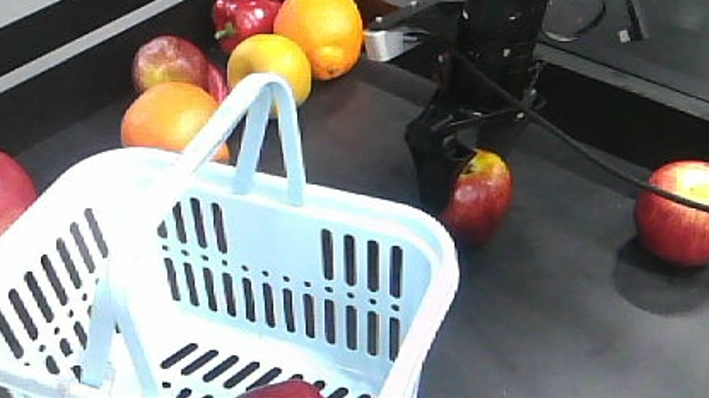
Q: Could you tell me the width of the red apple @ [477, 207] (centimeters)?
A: 4.7 centimeters
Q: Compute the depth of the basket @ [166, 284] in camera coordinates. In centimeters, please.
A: 64.6 centimeters
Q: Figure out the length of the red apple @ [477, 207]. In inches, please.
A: 2.9 inches
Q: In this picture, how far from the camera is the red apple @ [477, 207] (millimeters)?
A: 660 millimeters
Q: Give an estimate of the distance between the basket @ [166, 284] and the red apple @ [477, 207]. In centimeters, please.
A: 24.9 centimeters
